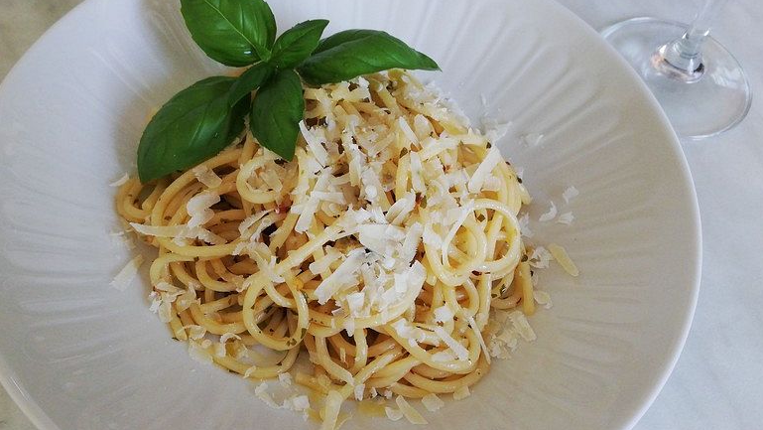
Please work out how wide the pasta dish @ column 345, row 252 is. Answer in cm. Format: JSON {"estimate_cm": 14.1}
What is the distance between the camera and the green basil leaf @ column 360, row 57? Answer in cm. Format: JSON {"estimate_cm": 37.6}
